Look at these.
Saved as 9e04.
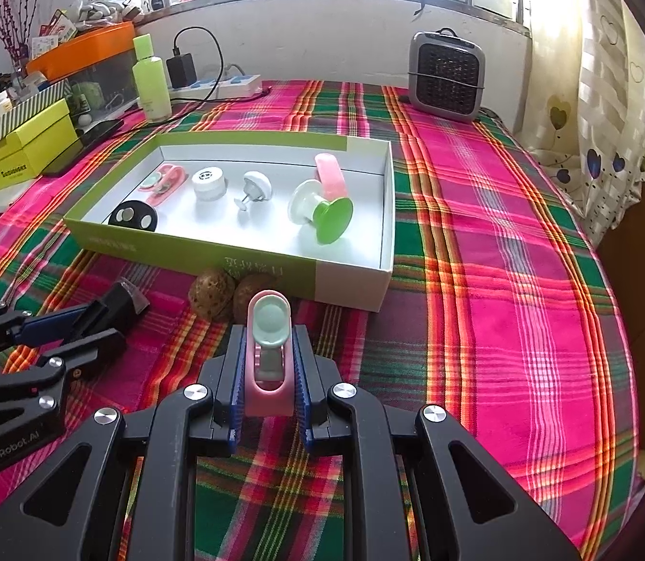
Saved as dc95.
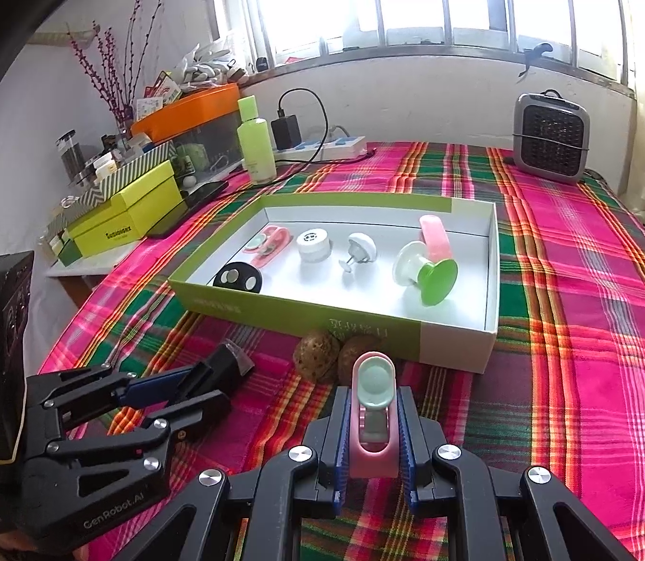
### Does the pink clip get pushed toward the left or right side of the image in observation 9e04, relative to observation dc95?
left

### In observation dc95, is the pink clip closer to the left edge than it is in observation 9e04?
no

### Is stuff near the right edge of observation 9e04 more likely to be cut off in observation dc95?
yes

